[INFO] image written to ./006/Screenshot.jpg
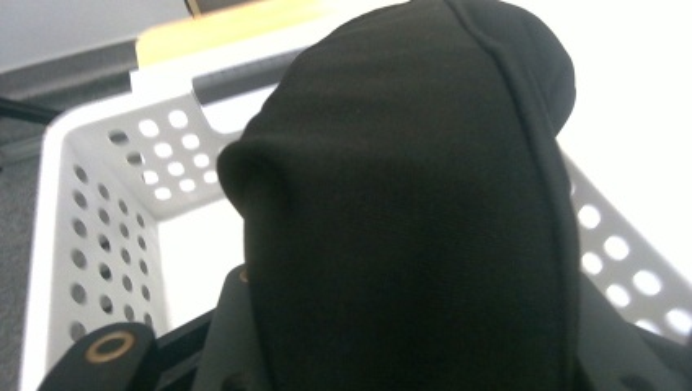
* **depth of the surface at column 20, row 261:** 89.8 cm
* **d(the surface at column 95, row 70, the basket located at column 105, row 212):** 137.4 cm
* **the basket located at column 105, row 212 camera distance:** 17.0 cm
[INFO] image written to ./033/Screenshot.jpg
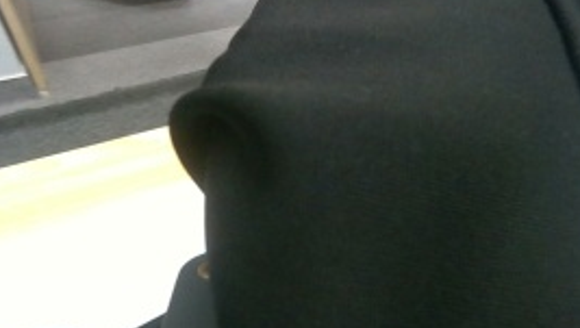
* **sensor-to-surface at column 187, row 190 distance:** 39.6 cm
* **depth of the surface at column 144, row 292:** 33.4 cm
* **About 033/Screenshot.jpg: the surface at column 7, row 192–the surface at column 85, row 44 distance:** 128.7 cm
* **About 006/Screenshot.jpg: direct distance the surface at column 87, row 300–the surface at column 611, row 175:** 30.2 cm
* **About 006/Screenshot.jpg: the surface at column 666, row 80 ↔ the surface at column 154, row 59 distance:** 45.0 cm
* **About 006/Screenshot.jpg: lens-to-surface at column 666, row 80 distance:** 28.3 cm
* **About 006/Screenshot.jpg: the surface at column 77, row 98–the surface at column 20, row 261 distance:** 58.9 cm
